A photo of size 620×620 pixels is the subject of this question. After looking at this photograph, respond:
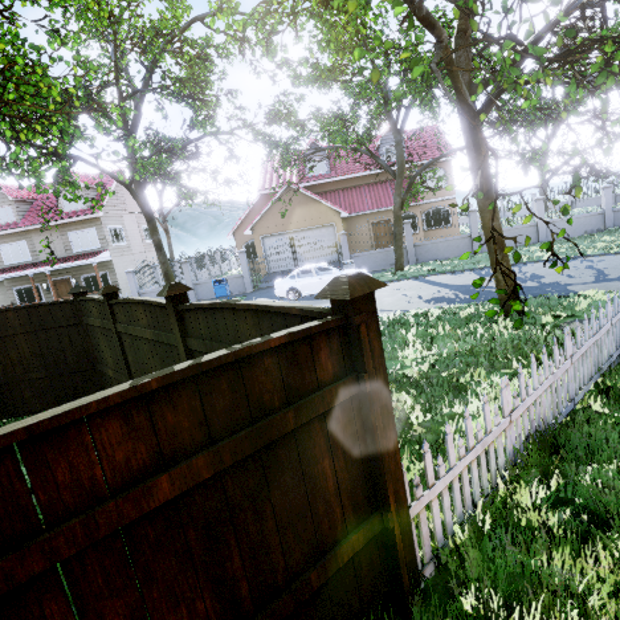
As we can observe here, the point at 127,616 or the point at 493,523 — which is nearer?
the point at 127,616

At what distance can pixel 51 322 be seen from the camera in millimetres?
9289

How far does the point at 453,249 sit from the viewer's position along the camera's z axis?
23.7 meters

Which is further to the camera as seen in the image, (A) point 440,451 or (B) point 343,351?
(A) point 440,451

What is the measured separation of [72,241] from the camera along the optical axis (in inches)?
1190

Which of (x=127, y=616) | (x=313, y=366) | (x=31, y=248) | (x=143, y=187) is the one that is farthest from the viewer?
(x=31, y=248)

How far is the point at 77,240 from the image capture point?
30200 millimetres

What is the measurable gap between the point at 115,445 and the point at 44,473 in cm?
26

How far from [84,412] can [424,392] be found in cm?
577

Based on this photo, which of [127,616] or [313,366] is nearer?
[127,616]

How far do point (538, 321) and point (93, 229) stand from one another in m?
29.1

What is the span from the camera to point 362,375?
8.87ft

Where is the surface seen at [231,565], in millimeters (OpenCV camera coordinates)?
(-402, 1324, 2227)

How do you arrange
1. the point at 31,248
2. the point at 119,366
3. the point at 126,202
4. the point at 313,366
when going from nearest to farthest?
the point at 313,366 → the point at 119,366 → the point at 31,248 → the point at 126,202

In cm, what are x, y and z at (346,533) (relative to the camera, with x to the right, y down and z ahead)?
(25, 146, 275)

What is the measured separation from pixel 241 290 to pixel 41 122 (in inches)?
651

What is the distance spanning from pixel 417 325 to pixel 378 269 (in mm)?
13549

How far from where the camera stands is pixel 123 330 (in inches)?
271

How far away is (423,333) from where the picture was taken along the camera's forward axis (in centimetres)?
968

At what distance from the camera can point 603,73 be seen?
4.31 m

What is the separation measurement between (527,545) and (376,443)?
5.42ft

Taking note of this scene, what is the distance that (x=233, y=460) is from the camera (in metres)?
2.18

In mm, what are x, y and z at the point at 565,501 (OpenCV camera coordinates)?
(2417, 1811, 3845)
